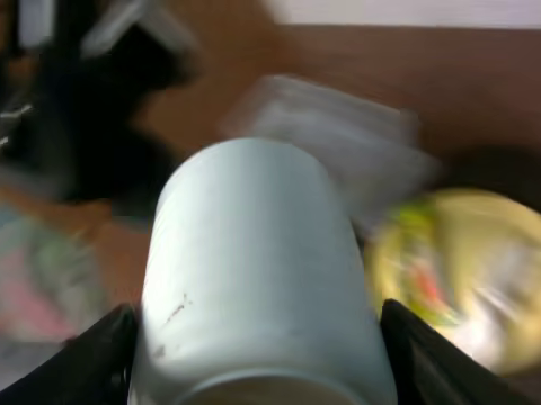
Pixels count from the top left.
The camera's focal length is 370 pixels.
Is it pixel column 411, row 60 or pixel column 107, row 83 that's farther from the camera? pixel column 411, row 60
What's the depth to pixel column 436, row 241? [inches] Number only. 16.2
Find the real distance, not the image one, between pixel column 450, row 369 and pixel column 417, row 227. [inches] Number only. 15.1
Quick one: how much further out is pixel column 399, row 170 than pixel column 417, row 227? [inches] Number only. 3.0
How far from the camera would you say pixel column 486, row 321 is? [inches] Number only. 13.0
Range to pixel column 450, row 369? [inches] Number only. 2.5
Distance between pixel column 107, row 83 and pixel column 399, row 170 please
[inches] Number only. 15.4
